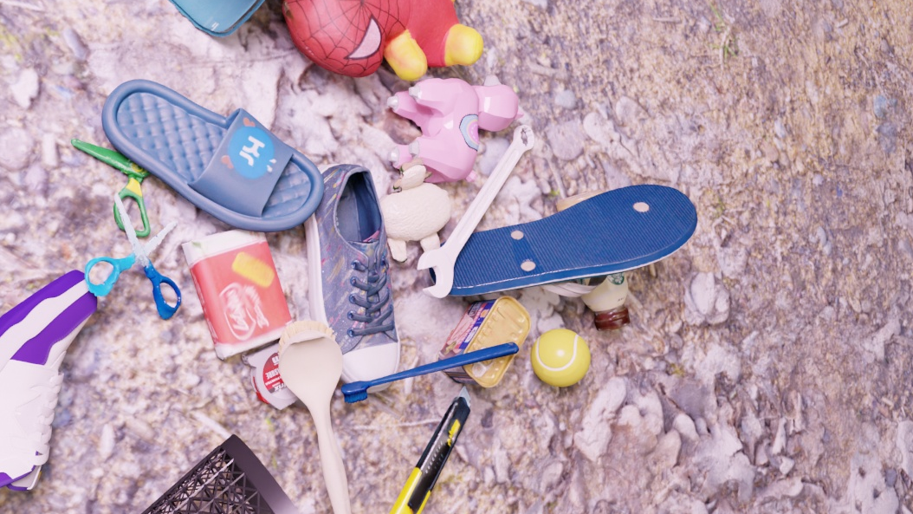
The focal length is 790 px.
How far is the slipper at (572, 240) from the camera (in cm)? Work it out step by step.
Edges: (453, 272), (696, 211)
True size across the view ~ 27.0 cm
Apparent size = sqrt((696 - 453)**2 + (272 - 211)**2) = 251 px
Distance from the camera = focal length * true size / apparent size = 790 * 27.0 / 251 = 85.0 cm
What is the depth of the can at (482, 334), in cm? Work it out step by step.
Edges: (514, 298), (458, 382)
True size across the view ~ 10.9 cm
Apparent size = sqrt((514 - 458)**2 + (382 - 298)**2) = 101 px
Distance from the camera = focal length * true size / apparent size = 790 * 10.9 / 101 = 85.3 cm
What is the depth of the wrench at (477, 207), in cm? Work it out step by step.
Edges: (522, 124), (425, 293)
True size across the view ~ 21.1 cm
Apparent size = sqrt((522 - 425)**2 + (293 - 124)**2) = 195 px
Distance from the camera = focal length * true size / apparent size = 790 * 21.1 / 195 = 85.5 cm
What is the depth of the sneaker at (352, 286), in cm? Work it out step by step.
Edges: (335, 165), (361, 380)
True size across the view ~ 21.3 cm
Apparent size = sqrt((361 - 335)**2 + (380 - 165)**2) = 217 px
Distance from the camera = focal length * true size / apparent size = 790 * 21.3 / 217 = 77.5 cm
